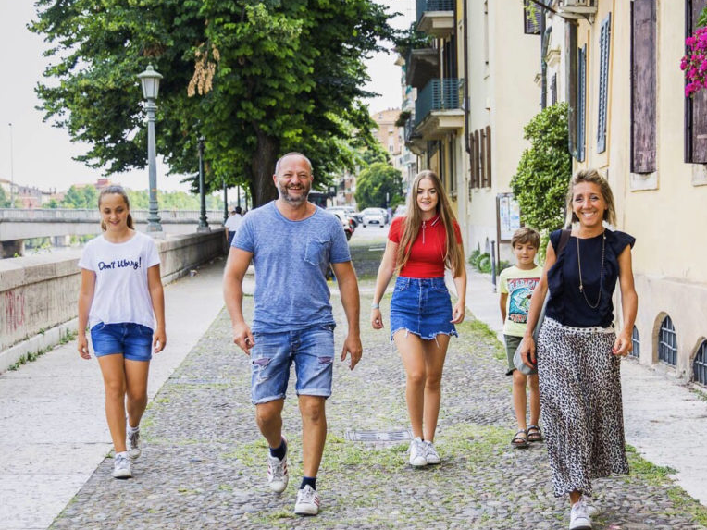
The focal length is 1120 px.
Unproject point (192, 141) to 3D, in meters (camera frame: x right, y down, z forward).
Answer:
(-4.63, -3.55, 32.49)

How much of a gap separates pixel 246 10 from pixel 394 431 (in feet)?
56.9

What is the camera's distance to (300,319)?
5.71 metres

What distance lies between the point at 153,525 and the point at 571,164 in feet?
40.1

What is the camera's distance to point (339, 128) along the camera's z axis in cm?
2873

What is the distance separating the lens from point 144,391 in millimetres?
6732

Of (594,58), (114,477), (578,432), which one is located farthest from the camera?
(594,58)

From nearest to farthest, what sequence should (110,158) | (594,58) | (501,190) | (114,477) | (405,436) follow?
(114,477) → (405,436) → (594,58) → (501,190) → (110,158)

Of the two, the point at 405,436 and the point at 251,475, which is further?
the point at 405,436

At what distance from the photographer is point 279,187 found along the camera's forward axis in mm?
5730

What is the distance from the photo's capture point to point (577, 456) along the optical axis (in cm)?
528

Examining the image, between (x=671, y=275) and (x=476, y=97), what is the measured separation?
19.1 m

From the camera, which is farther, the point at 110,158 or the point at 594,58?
the point at 110,158

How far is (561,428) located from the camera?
533 centimetres

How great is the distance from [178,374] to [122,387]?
4.44m

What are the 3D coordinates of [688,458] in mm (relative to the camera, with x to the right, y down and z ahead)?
(2023, 1166, 6744)

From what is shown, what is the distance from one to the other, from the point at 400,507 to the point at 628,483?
4.33ft

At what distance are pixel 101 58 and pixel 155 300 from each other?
22967 mm

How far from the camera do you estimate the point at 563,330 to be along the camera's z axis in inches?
213

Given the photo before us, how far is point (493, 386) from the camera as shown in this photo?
32.6ft

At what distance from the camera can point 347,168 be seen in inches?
1477

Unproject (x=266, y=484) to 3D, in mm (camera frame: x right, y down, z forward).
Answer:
(-490, 1243, 6380)
